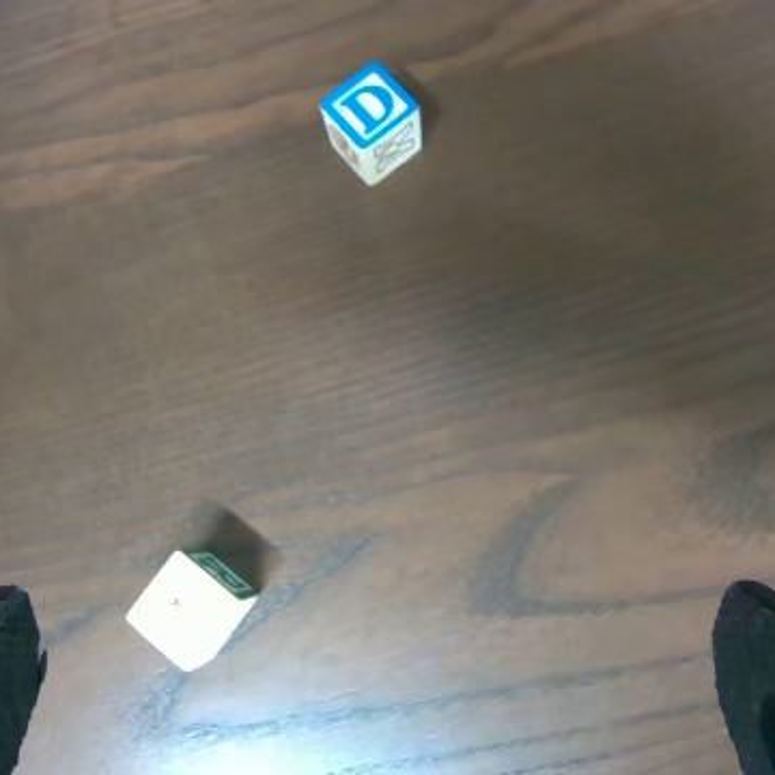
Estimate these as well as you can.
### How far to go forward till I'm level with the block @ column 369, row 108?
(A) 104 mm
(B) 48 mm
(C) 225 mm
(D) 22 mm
(C) 225 mm

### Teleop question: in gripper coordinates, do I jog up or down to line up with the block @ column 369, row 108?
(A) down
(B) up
(B) up

